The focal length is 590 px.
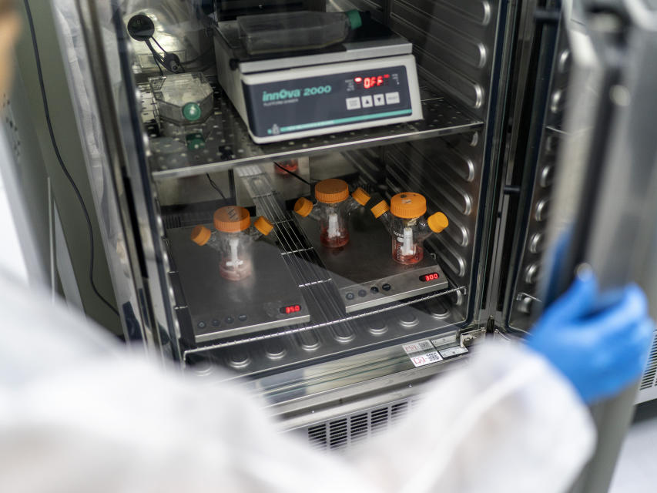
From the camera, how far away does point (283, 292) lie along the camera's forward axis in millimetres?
1511

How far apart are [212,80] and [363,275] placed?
2.09 ft

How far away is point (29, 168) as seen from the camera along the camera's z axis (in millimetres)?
1345

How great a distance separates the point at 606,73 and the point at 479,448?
15.1 inches

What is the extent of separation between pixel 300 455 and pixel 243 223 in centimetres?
103

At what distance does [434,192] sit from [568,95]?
606 millimetres

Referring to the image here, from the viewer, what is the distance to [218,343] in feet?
4.68

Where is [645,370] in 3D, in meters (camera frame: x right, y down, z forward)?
(0.80, 0.31, 1.46)

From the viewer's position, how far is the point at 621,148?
58 centimetres

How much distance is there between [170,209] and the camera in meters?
1.59

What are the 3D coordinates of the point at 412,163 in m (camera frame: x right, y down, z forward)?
(0.25, -0.25, 1.76)

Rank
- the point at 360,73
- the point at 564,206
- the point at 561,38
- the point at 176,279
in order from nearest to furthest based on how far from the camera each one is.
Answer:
1. the point at 564,206
2. the point at 561,38
3. the point at 360,73
4. the point at 176,279

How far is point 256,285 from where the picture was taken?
1.53 meters

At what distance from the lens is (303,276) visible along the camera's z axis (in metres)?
1.63

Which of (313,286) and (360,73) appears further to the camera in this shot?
(313,286)

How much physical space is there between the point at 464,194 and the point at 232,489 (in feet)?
3.80

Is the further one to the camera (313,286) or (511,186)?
(313,286)

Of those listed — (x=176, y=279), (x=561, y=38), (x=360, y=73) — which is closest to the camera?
(x=561, y=38)

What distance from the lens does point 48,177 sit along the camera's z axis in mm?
1718

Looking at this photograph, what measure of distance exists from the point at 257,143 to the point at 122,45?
1.14ft

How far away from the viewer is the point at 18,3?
1.54 metres

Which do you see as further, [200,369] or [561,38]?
[200,369]

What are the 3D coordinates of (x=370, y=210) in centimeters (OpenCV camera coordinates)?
(13, -11, 179)
